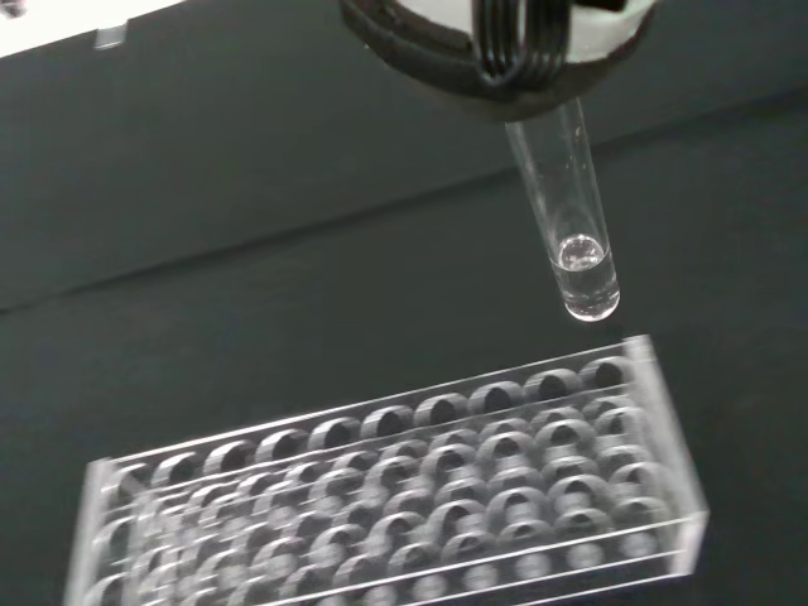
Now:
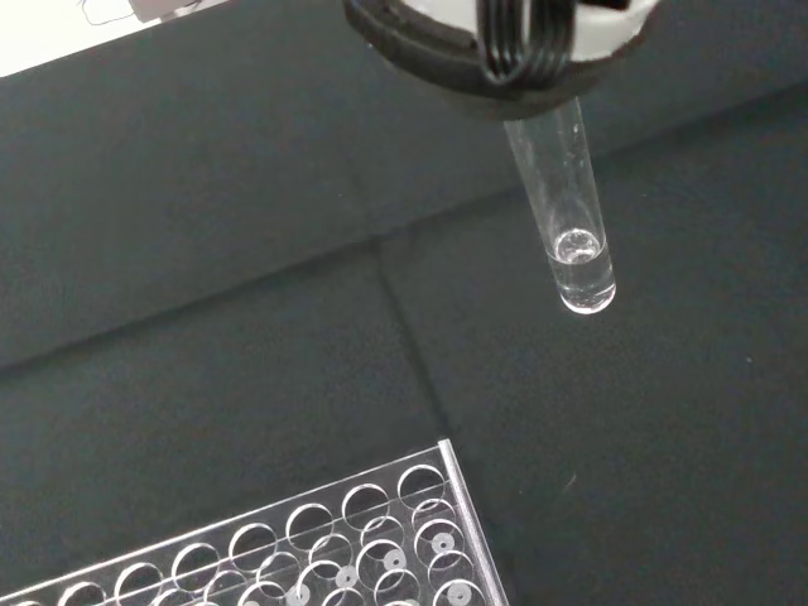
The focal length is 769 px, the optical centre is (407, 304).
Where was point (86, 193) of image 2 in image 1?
[277, 104]
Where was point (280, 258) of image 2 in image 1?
[460, 171]
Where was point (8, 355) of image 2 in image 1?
[207, 243]
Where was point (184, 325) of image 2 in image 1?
[367, 227]
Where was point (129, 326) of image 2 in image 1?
[316, 225]
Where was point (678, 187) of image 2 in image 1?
out of view
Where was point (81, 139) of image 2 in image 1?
[273, 55]
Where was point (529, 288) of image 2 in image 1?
[718, 213]
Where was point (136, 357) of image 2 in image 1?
[323, 253]
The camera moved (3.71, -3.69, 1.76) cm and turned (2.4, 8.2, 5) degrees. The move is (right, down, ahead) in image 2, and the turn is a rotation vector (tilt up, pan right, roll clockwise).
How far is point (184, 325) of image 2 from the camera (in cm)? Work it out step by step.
Same point in image 1: (367, 227)
Lens distortion: small
Corrected for the turn = (367, 227) rotated by (-2.4, -8.2, -5) degrees = (250, 267)
Disparity in x = 250 - 184 = 66 px
Pixels from centre = 250 - 407 = -157 px
Depth = (focal length * move right - pixels from centre * move ahead) / disparity = (769 * 3.71 - (-157) * 1.76) / 66 = (2852.99 - (-276.32)) / 66 = 3129.31 / 66 = 47.4 cm
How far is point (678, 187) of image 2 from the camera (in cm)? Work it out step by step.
Same point in image 1: out of view, so can't triangulate
Depth ≈ 48.4 cm
